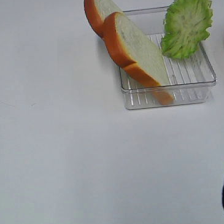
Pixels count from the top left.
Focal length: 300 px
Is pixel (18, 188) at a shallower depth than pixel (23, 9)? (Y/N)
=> Y
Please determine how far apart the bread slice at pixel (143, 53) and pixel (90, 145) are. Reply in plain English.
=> I'd say 15.2 cm.
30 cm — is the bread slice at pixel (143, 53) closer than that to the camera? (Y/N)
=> N
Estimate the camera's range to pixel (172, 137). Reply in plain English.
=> It's roughly 42.0 cm from the lens.
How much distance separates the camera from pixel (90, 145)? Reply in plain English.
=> About 41.7 cm from the camera.
